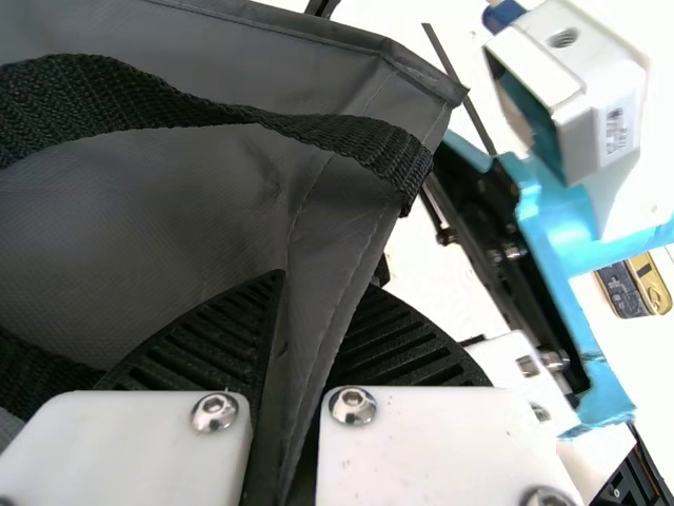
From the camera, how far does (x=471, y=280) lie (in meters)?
0.449

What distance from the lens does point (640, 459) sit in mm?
488

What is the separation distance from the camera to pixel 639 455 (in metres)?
0.489

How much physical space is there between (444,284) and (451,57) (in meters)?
0.323

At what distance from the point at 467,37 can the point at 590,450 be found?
55.3cm

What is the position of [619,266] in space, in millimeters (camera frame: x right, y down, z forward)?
(367, 25, 528)

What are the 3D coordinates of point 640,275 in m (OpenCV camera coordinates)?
(0.390, 0.037, 0.522)

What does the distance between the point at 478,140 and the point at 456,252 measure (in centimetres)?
17.0

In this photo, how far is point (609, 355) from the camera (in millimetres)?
520

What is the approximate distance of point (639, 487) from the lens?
1.567 feet

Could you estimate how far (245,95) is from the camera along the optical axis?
0.828 ft

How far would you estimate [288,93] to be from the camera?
254 mm

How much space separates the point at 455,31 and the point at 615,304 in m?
0.436

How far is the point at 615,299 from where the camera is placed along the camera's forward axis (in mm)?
545

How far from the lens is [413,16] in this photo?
0.539m

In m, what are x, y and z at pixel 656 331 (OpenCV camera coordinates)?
(0.459, 0.122, 0.584)
